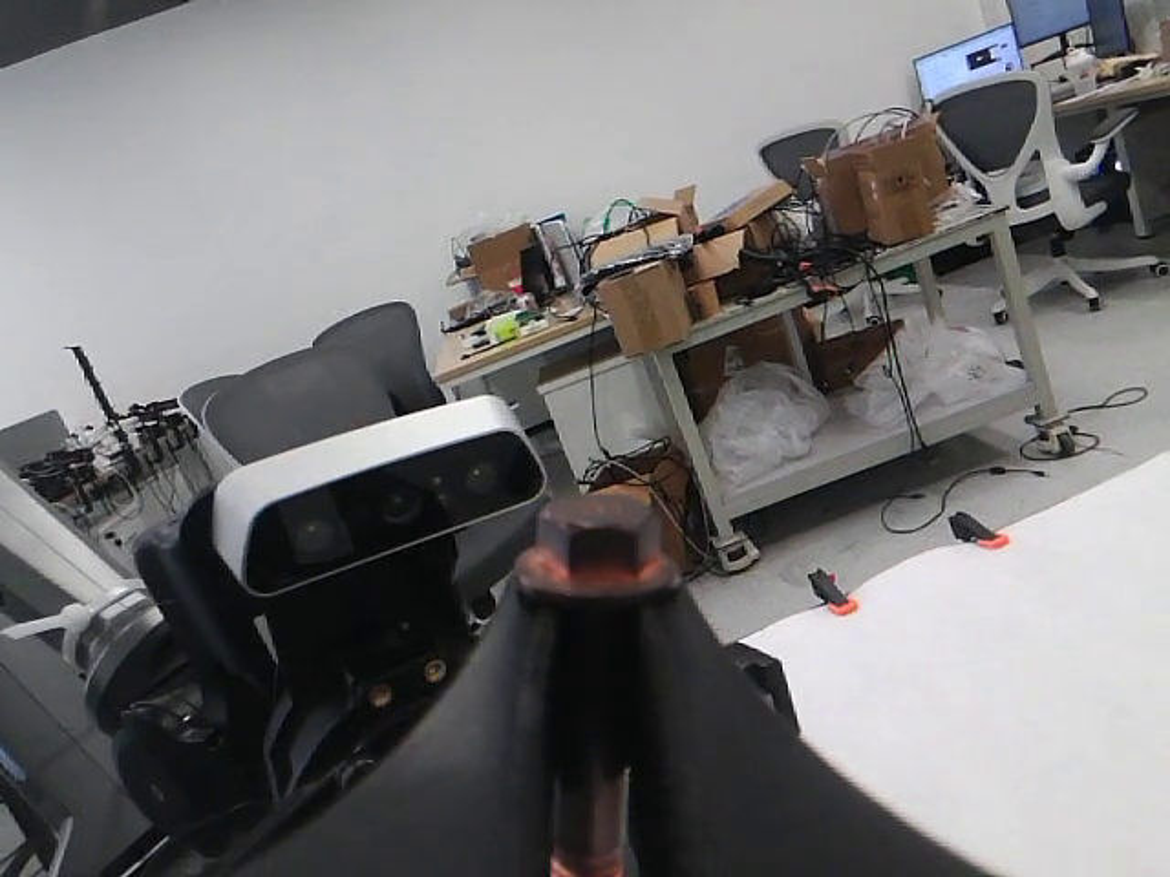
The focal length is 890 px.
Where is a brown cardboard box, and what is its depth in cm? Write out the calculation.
Pixel: (494, 254)
Endpoints: (497, 235), (513, 278)
Span in the image = √((513 - 497)² + (278 - 235)²) = 46 px
Physical span ≈ 17.8 cm
Depth = focal length × physical span / span in the image = 890 × 17.8 / 46 = 344.4 cm
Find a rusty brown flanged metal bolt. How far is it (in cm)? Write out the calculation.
Pixel: (598, 543)
Endpoints: (597, 496), (597, 598)
Span in the image = 598 - 496 = 102 px
Physical span ≈ 1.2 cm
Depth = focal length × physical span / span in the image = 890 × 1.2 / 102 = 10.5 cm
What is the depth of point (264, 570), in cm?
18.5
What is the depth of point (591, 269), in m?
2.32
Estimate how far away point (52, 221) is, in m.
3.47
